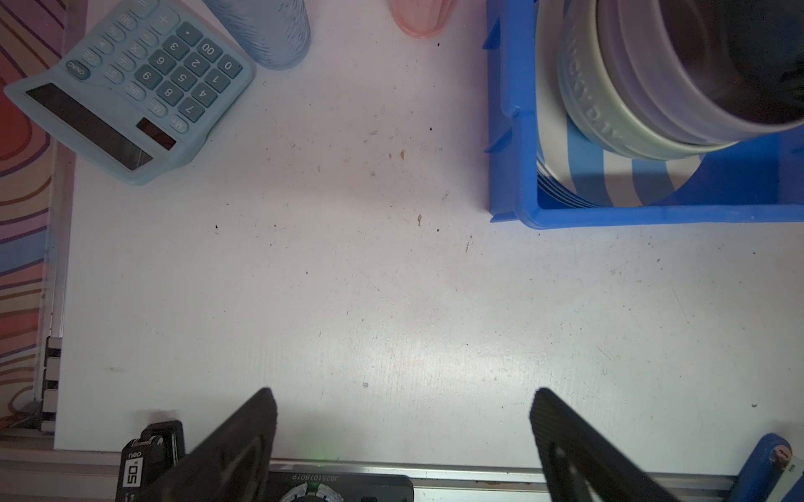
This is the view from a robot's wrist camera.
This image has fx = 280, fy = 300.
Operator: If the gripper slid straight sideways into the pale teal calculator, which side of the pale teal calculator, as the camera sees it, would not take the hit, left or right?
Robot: Left
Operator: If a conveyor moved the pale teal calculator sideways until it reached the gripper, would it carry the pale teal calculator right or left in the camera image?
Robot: Right
